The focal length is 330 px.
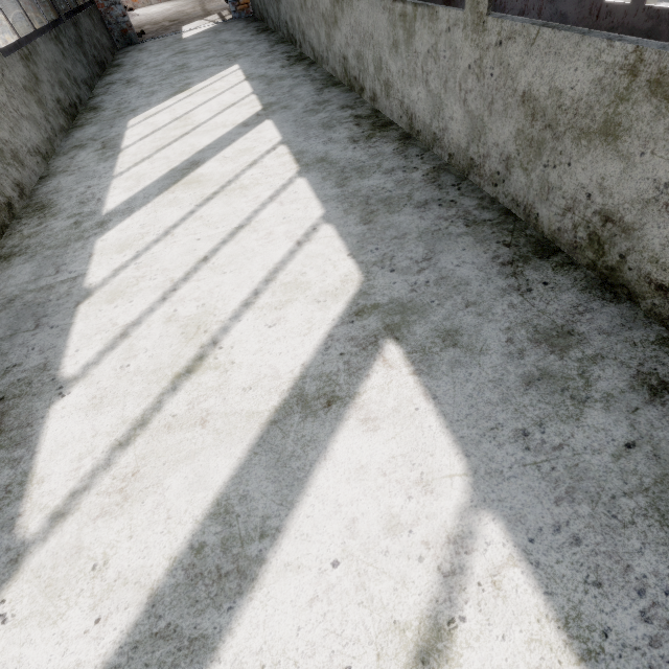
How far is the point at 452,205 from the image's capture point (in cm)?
208

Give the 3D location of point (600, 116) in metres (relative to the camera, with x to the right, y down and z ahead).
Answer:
(1.05, -0.86, 1.32)

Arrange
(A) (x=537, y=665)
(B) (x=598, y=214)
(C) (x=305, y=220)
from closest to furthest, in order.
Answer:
(A) (x=537, y=665) → (B) (x=598, y=214) → (C) (x=305, y=220)

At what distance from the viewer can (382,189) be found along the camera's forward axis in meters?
2.32

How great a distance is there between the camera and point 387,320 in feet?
5.19

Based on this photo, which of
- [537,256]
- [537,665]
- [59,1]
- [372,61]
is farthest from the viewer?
[59,1]

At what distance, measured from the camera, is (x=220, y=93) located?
4414 millimetres

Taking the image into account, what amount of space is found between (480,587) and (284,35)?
7952 mm

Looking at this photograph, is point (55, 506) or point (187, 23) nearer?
point (55, 506)

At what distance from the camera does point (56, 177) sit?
3.38 m

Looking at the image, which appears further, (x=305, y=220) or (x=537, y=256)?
(x=305, y=220)

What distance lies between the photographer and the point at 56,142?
13.1 ft

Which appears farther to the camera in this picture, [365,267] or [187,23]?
[187,23]

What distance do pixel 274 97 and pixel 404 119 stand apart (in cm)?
199

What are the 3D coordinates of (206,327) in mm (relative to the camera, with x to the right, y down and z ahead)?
(-661, -35, 1726)

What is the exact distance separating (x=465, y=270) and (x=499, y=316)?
1.09 feet

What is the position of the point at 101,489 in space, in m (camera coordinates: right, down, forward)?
(-0.88, 0.59, 1.27)

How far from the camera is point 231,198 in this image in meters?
2.56

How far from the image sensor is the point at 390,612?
926mm

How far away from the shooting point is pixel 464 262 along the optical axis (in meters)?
1.75

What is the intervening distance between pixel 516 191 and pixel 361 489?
5.83 ft

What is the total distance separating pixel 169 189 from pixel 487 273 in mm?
2598

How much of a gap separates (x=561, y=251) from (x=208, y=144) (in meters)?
3.25
